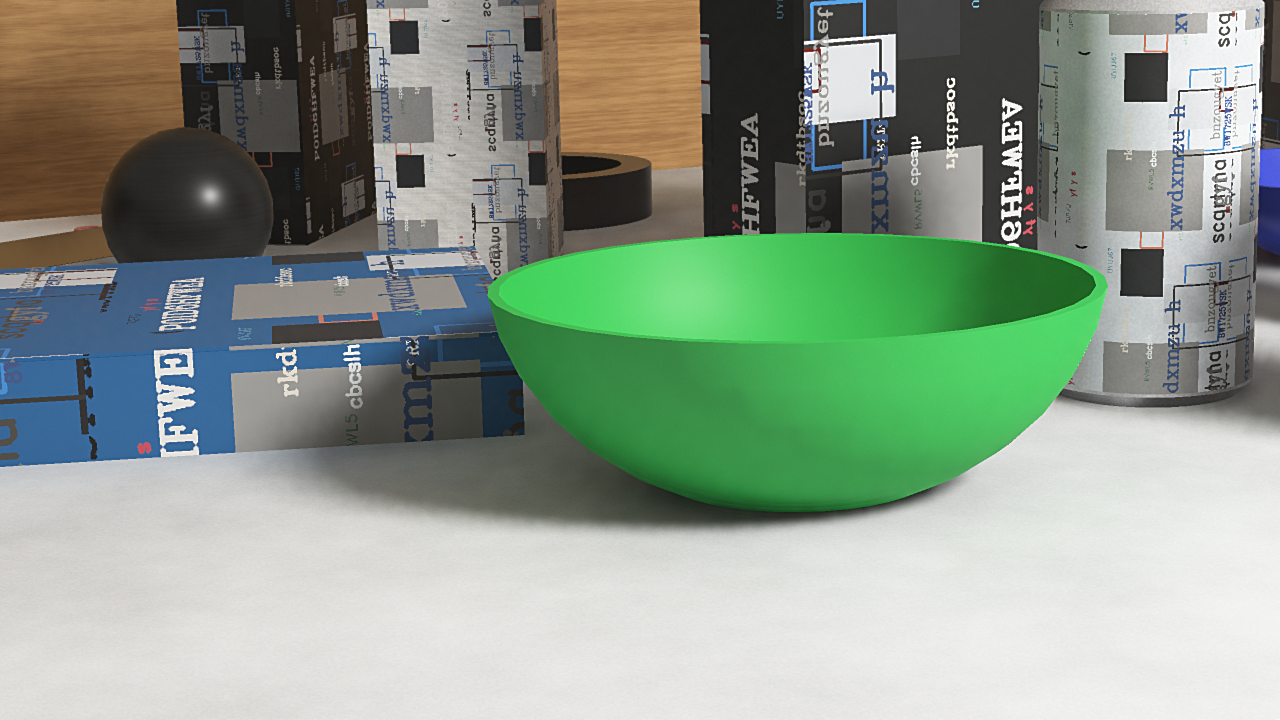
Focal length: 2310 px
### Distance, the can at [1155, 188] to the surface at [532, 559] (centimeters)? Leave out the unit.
23.4

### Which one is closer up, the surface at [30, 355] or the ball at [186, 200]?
surface at [30, 355]

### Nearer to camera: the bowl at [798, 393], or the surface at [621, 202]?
bowl at [798, 393]

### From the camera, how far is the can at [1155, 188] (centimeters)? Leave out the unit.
67.3

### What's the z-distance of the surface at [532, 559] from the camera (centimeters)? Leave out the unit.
55.4

